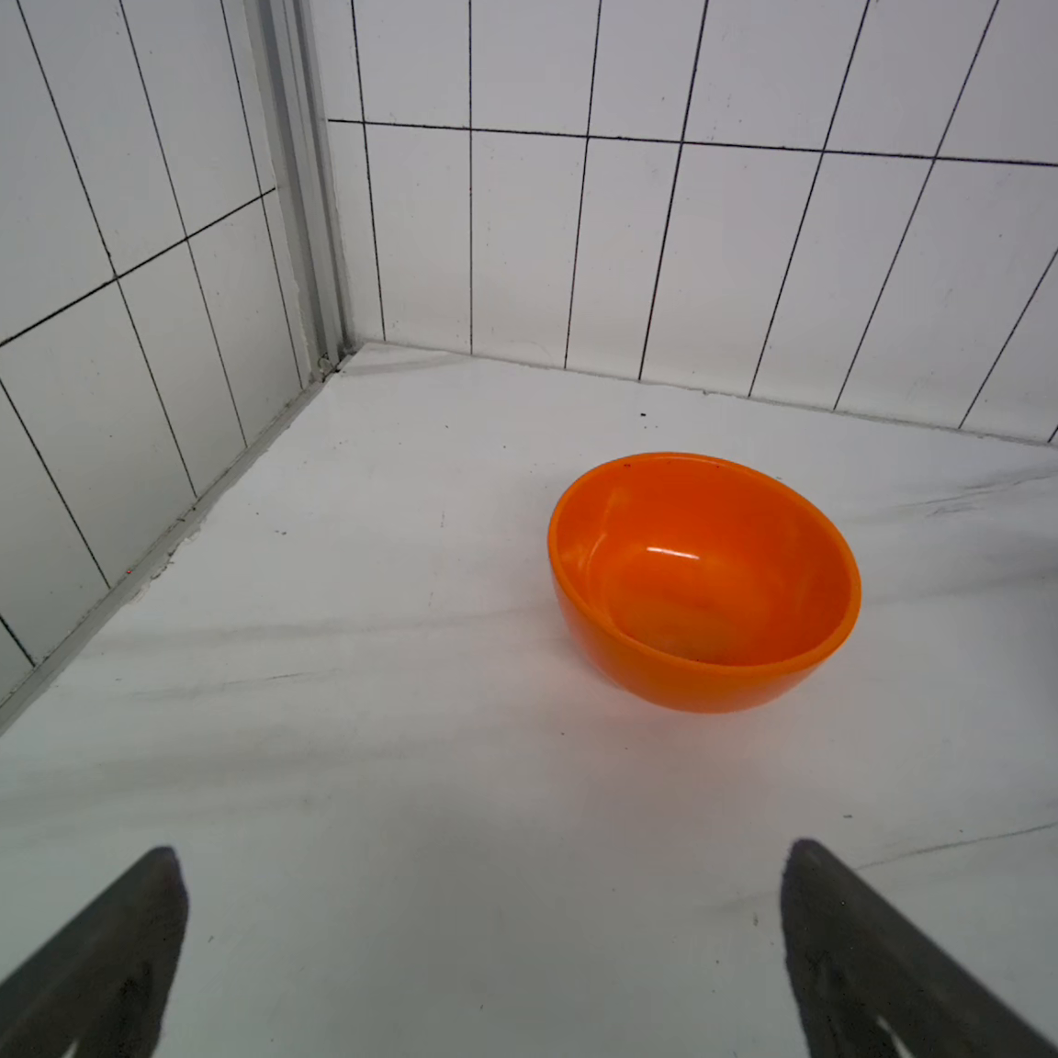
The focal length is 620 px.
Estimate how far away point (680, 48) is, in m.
0.35
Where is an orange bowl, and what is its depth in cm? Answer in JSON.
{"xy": [706, 585], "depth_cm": 27.7}
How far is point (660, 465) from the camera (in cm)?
27.0
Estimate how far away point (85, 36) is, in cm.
28.4
